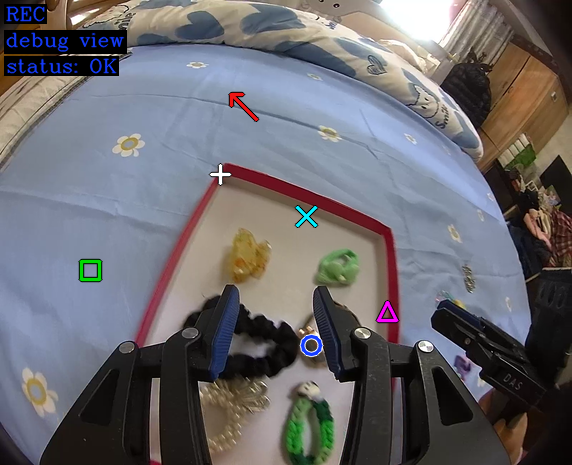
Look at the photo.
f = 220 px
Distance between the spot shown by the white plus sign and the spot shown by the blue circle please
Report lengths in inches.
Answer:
7.2 in.
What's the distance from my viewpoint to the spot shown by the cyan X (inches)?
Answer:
9.7 in.
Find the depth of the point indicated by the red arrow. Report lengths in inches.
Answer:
13.1 in.
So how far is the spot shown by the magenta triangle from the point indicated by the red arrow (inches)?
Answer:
16.1 in.
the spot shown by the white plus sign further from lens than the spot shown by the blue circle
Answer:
Yes.
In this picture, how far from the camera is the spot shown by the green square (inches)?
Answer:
5.7 in.
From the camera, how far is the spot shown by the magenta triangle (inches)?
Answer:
7.9 in.
